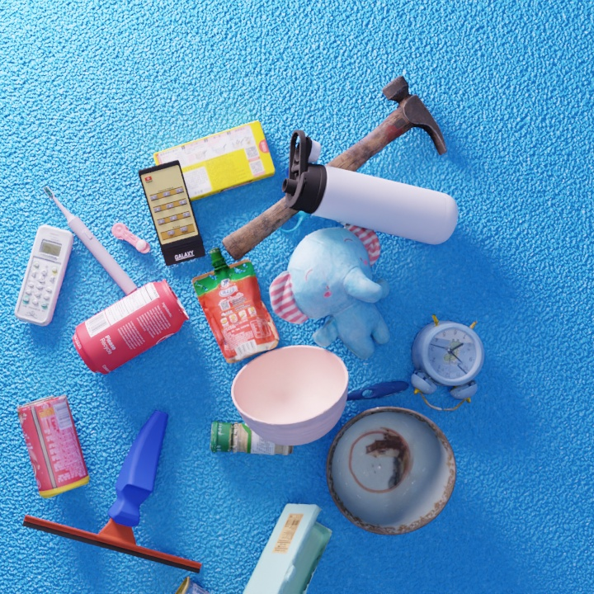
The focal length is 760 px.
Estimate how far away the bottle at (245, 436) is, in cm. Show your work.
Edge pixels: (209, 443), (292, 446)
Physical size: about 11.0 cm
Size in pixels = sqrt((292 - 209)^2 + (446 - 443)^2) = 83 px
Distance from the camera = focal length * physical size / size in pixels = 760 * 11.0 / 83 = 100.7 cm
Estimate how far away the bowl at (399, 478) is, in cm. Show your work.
Edge pixels: (325, 470), (456, 470)
Physical size: about 16.8 cm
Size in pixels = 456 - 325 = 131 px
Distance from the camera = focal length * physical size / size in pixels = 760 * 16.8 / 131 = 97.5 cm
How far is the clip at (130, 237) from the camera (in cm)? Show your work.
Edge pixels: (113, 225), (148, 252)
Physical size: about 6.1 cm
Size in pixels = sqrt((148 - 113)^2 + (252 - 225)^2) = 44 px
Distance from the camera = focal length * physical size / size in pixels = 760 * 6.1 / 44 = 105.4 cm
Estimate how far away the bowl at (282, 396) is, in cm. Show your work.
Edge pixels: (230, 395), (347, 395)
Physical size: about 14.9 cm
Size in pixels = 347 - 230 = 117 px
Distance from the camera = focal length * physical size / size in pixels = 760 * 14.9 / 117 = 96.8 cm
